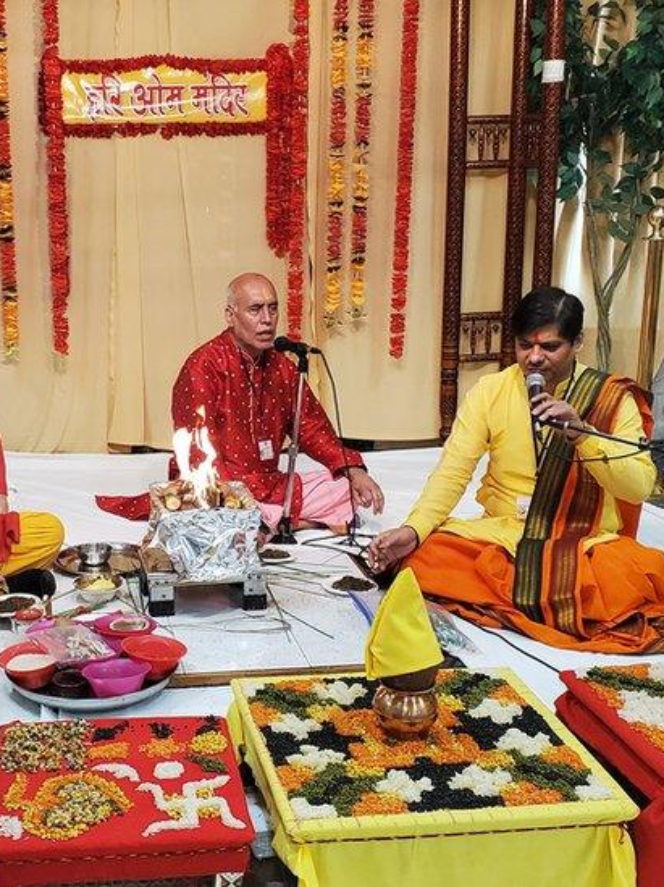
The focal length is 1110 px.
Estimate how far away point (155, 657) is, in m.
2.797
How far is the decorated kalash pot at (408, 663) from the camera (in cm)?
193.3
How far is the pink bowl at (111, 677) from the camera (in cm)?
268.4
